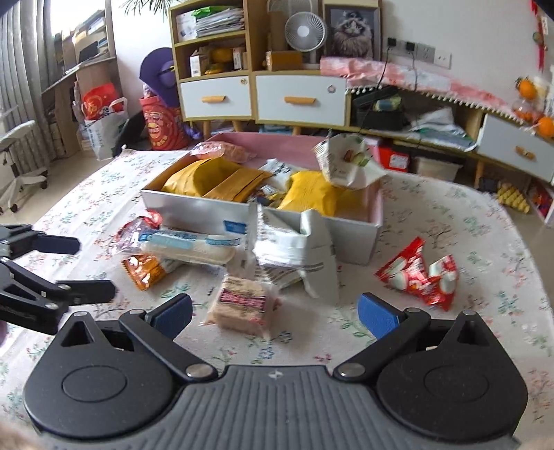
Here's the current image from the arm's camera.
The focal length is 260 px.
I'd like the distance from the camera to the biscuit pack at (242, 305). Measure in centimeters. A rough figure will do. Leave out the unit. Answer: 17
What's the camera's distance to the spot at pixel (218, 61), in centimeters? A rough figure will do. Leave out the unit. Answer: 100
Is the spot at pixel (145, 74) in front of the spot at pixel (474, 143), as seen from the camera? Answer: no
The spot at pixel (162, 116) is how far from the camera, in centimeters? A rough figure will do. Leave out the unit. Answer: 119
